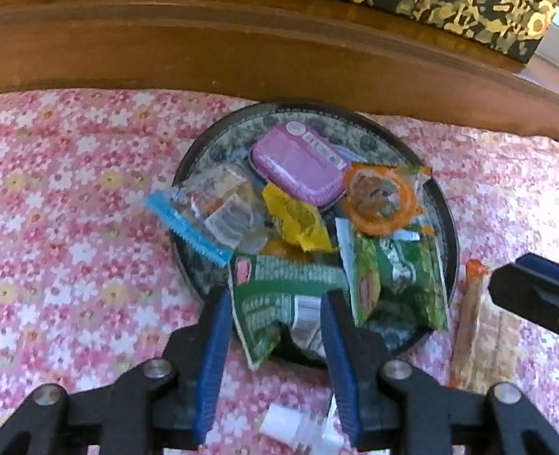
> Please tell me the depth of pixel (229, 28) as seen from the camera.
The depth is 0.190 metres.
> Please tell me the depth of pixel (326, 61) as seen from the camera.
The depth is 0.220 metres.
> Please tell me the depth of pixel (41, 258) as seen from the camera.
The depth is 0.161 metres.
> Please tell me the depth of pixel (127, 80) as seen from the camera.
The depth is 0.202 metres.
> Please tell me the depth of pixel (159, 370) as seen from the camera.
The depth is 0.078 metres.
